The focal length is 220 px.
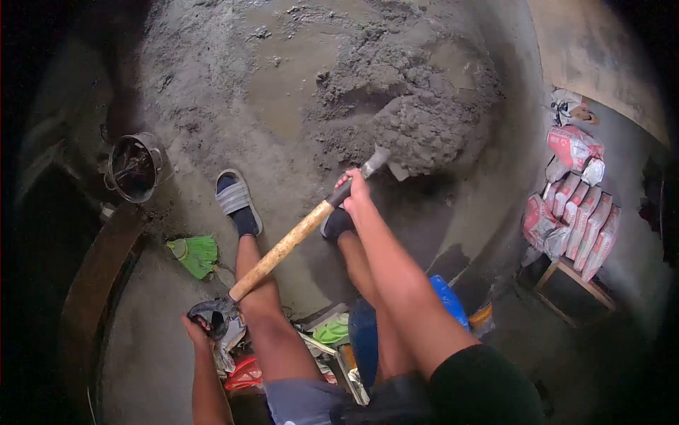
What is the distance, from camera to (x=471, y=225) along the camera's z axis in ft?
3.791

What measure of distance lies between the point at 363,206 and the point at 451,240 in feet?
3.091

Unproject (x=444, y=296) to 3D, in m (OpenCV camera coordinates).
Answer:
(0.577, 0.488, 1.120)

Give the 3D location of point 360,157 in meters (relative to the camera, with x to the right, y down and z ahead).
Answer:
(0.050, -0.195, 0.741)

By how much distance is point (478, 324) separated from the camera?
1.918 m

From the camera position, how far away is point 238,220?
70.3cm

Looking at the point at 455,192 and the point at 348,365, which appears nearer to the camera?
the point at 455,192

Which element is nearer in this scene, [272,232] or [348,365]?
[272,232]

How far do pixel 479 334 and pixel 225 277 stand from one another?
8.692 ft

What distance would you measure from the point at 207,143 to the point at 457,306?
1494 mm

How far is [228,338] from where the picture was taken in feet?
2.864

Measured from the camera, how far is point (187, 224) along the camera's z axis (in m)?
0.691

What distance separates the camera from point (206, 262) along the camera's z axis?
0.818 metres

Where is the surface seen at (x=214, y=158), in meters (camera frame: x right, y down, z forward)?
(-0.441, -0.184, 0.613)

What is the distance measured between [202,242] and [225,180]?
314 millimetres

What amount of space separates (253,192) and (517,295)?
2734mm

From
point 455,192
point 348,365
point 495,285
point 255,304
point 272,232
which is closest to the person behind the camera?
point 255,304

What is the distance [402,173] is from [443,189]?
1.267 ft

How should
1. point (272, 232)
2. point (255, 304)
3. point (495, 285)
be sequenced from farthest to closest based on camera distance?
point (495, 285) → point (272, 232) → point (255, 304)

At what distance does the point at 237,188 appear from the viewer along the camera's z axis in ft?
2.185

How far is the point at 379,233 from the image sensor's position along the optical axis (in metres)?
0.450

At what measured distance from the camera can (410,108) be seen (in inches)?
19.93

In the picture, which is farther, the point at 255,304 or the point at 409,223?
the point at 409,223
